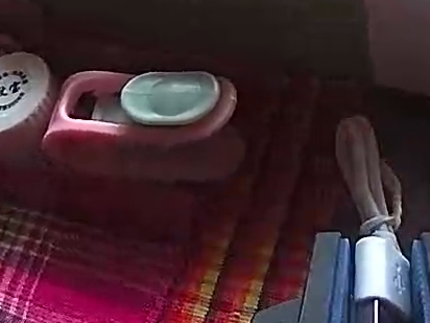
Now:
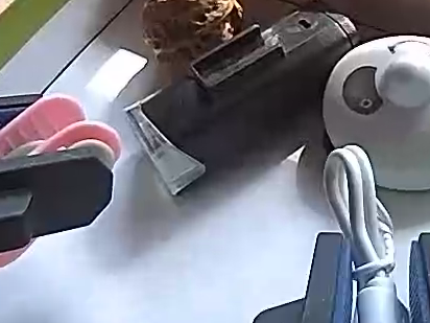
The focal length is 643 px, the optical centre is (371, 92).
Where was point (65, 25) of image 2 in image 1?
out of view
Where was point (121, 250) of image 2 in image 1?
out of view
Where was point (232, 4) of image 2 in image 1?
out of view
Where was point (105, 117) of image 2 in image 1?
out of view
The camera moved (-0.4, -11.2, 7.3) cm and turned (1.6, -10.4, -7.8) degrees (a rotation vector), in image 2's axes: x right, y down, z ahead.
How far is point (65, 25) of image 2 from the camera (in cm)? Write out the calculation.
Same point in image 1: out of view, so can't triangulate
Depth by eye: about 19.8 cm
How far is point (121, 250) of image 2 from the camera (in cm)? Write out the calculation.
Same point in image 1: out of view, so can't triangulate
Depth by eye: about 16.0 cm
